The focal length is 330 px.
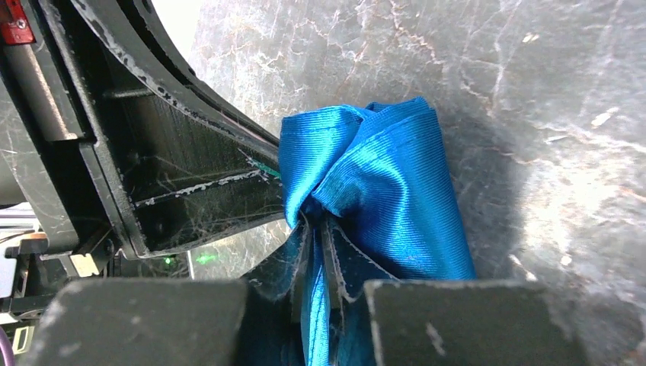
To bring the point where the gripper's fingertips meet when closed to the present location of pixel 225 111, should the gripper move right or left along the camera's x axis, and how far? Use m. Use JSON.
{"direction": "left", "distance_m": 0.038}

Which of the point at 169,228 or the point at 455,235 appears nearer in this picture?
the point at 455,235

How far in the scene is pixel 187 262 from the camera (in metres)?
0.379

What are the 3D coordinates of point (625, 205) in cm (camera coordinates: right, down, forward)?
(6.8, 0.5, 7.3)

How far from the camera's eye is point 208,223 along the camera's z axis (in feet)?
0.455

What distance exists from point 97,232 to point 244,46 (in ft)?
0.676

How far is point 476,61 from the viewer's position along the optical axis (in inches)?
4.12

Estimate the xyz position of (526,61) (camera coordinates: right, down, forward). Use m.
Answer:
(0.058, -0.035, 0.092)

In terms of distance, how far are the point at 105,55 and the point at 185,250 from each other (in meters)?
0.076

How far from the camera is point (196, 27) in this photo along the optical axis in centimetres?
42.4

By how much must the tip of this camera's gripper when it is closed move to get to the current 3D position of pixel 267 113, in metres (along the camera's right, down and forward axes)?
(-0.036, -0.066, 0.080)

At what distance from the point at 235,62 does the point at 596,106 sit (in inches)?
10.80

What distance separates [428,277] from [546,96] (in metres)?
0.060

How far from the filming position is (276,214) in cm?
14.5

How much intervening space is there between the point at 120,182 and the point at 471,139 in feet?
0.390

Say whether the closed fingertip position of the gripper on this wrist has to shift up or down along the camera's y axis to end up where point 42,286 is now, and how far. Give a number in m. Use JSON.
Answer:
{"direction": "down", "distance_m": 0.079}

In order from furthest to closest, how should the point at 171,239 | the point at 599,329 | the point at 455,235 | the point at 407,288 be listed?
1. the point at 171,239
2. the point at 455,235
3. the point at 599,329
4. the point at 407,288

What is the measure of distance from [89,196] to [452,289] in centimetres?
12.7

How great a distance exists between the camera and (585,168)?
0.261 ft

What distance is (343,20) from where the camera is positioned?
16.4 cm

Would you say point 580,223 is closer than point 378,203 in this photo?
Yes

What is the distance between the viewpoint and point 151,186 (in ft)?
0.420

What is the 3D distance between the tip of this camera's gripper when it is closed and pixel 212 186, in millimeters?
48

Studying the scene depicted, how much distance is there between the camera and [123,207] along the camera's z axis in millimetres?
118

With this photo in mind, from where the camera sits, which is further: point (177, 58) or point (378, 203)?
point (177, 58)

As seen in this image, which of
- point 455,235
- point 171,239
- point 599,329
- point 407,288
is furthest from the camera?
point 171,239

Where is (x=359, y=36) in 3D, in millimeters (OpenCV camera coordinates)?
(18, -69, 153)
